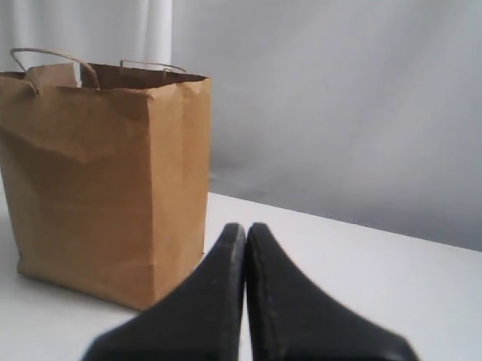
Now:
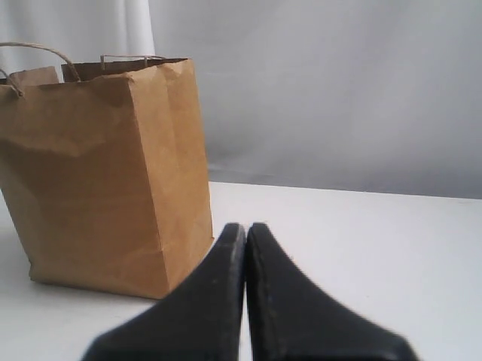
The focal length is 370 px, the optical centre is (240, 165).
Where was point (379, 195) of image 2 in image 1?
[372, 232]
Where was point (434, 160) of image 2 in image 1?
[430, 204]
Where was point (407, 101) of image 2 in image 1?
[411, 142]
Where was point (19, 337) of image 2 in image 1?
[0, 331]
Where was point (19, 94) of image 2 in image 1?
[37, 92]
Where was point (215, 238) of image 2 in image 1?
[205, 254]
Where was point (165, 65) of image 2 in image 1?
[184, 83]
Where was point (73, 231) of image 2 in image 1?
[69, 232]
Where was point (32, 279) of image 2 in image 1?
[19, 272]
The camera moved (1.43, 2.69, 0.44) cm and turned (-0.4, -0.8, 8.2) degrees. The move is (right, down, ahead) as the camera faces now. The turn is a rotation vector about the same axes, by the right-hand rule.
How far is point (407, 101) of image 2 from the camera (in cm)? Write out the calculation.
In image 1: (411, 142)
Lens distortion: small
With the camera's turn undone = (411, 142) rotated by (0.4, 0.8, -8.2) degrees = (412, 115)
Shift in y = 115 − 101 = 14 px
Pixels from centre = 115 − 165 = -50 px
Depth = (focal length × move down − pixels from centre × move ahead) ÷ shift = (370 × 2.69 − (-50) × 0.44) ÷ 14 = (995.3 − (-22)) ÷ 14 = 1017.3 ÷ 14 = 72.7 cm
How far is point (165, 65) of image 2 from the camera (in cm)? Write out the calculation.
In image 1: (184, 83)
Lens distortion: small
With the camera's turn undone = (184, 83) rotated by (0.4, 0.8, -8.2) degrees = (178, 89)
Shift in y = 89 − 65 = 24 px
Pixels from centre = 89 − 165 = -76 px
Depth = (focal length × move down − pixels from centre × move ahead) ÷ shift = (370 × 2.69 − (-76) × 0.44) ÷ 24 = (995.3 − (-33.44)) ÷ 24 = 1028.74 ÷ 24 = 42.9 cm
